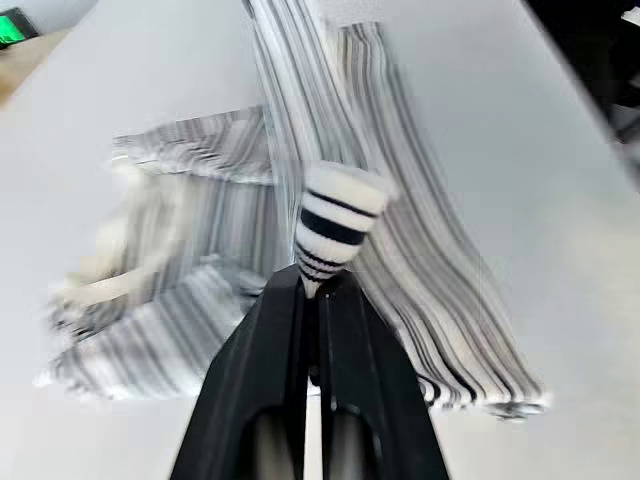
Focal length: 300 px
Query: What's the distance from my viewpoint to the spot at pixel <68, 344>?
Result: 0.195 m
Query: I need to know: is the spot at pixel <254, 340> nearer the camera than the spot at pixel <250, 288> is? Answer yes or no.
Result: Yes
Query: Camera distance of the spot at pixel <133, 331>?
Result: 0.183 m
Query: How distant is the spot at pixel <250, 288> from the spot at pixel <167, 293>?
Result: 0.056 m
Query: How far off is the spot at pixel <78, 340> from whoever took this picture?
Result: 0.193 m
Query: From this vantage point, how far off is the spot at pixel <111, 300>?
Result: 0.204 m
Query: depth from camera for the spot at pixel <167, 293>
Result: 0.191 m
